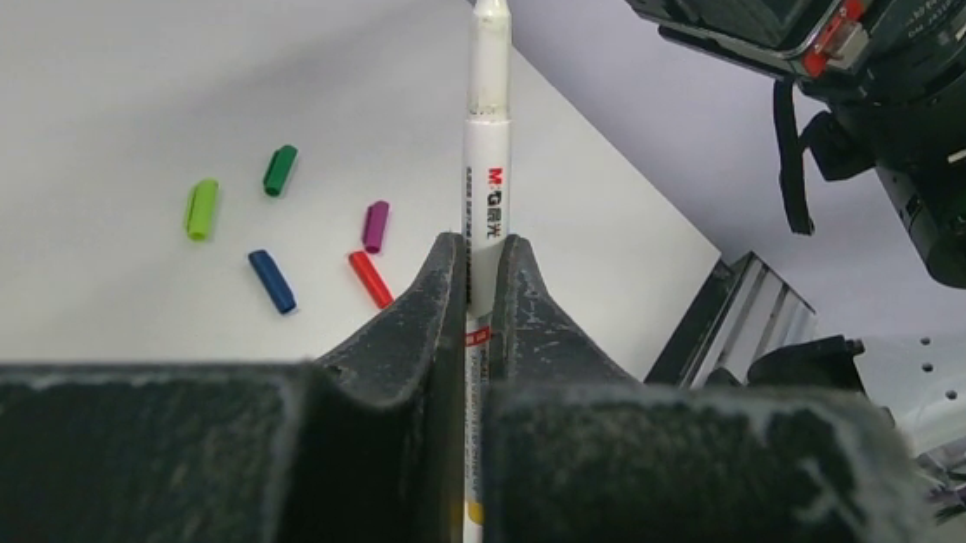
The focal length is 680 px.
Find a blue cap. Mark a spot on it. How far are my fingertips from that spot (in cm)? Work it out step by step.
Where the fingertips would meet: pixel (523, 260), depth ≈ 14.9 cm
Blue cap: pixel (273, 281), depth ≈ 40.6 cm
Ahead = object depth − fingertip depth = 40.6 − 14.9 = 25.7 cm
Right of the fingertips ≈ -14.8 cm
Down from the fingertips ≈ 4.6 cm
Distance = √(ahead² + right² + down²) = √(25.7² + (-14.8)² + 4.6²) = 30.0 cm
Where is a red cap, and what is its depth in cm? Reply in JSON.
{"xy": [370, 278], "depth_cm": 44.5}
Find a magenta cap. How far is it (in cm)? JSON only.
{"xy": [375, 224], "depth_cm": 47.7}
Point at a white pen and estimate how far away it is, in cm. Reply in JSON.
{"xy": [486, 101], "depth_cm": 13.2}
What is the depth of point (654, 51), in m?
0.712
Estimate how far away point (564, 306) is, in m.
0.535
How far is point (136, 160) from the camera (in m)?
0.416
